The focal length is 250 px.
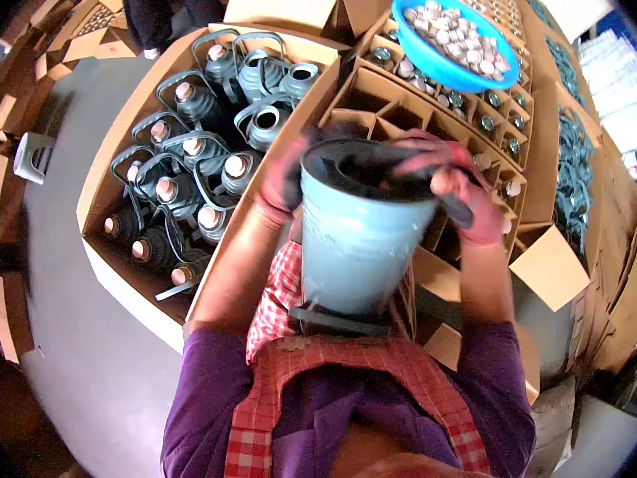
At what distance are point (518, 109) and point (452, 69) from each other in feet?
1.076

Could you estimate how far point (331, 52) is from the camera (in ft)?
1.504

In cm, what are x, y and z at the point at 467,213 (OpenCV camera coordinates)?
(12.9, -2.2, 18.5)

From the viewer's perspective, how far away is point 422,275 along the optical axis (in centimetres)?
62.2

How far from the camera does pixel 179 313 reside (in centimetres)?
43.3

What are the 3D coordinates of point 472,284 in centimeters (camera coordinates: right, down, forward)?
(20.1, 5.9, 27.4)

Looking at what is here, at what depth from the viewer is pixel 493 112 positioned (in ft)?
1.717

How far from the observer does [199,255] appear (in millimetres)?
531

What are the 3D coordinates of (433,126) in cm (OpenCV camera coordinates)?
(31.0, -30.3, 56.3)

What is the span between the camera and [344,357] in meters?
0.232

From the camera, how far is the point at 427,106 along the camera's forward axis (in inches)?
20.98

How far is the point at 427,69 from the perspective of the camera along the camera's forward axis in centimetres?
48.1

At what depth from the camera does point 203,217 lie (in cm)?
48.0
